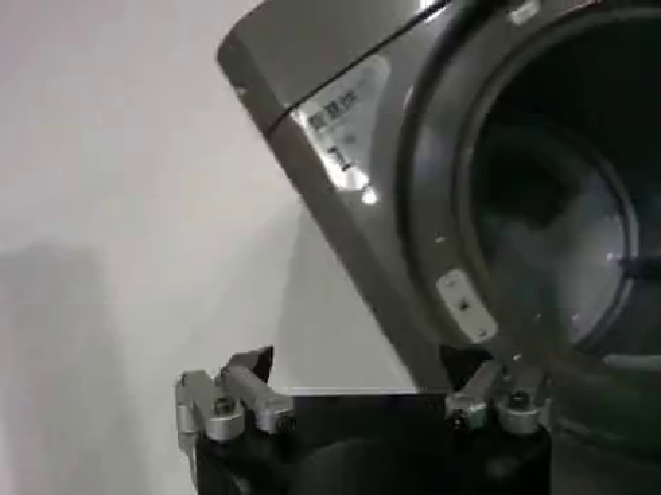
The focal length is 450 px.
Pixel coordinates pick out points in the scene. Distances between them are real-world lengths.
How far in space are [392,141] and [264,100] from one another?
0.156 meters

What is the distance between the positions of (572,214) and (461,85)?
0.731ft

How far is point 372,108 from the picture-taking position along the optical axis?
0.483m

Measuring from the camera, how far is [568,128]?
538mm

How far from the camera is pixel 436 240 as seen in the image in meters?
0.475

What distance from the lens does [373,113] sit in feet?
1.585

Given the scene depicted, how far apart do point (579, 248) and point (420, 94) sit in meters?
0.277

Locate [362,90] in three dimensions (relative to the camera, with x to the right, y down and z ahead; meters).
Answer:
(0.035, -0.172, 0.485)

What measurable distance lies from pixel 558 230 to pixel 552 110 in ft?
0.479

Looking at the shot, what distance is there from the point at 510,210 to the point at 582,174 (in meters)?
0.098

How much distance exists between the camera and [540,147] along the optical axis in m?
0.547

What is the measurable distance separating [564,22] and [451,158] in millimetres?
178

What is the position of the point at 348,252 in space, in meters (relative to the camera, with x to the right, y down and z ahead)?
(0.020, 0.005, 0.498)

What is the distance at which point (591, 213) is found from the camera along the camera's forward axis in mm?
543

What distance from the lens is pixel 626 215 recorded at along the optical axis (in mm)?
538

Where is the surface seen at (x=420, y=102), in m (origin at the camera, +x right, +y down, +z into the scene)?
(0.097, -0.155, 0.474)

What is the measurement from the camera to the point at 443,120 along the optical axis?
0.472 metres

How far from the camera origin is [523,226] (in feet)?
1.814
